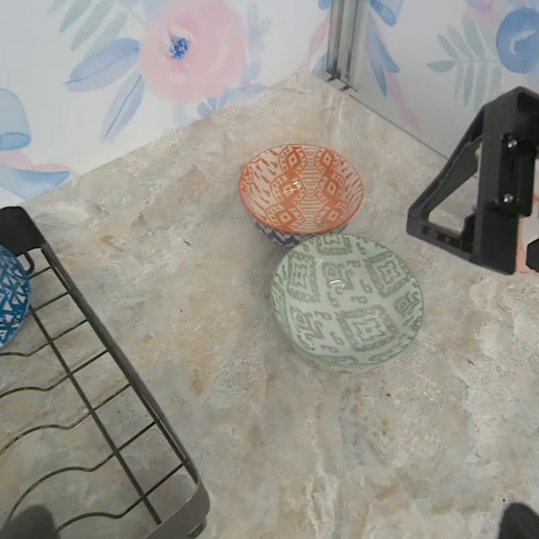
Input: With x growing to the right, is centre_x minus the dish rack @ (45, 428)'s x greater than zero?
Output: Yes
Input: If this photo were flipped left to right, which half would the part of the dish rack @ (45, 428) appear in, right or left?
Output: Right
